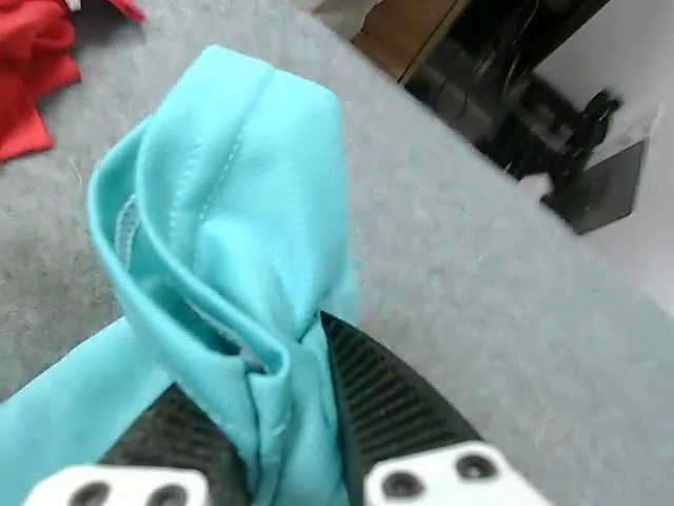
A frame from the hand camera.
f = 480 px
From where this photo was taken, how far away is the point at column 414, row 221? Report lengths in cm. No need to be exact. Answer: 42 centimeters.
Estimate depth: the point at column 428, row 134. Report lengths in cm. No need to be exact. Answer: 45 centimeters.
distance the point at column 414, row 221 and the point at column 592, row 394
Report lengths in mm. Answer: 222 millimeters.
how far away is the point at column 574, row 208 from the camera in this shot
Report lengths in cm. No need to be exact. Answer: 112 centimeters.
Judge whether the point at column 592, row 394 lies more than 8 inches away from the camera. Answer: Yes.
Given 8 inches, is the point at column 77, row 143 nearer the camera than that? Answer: No.
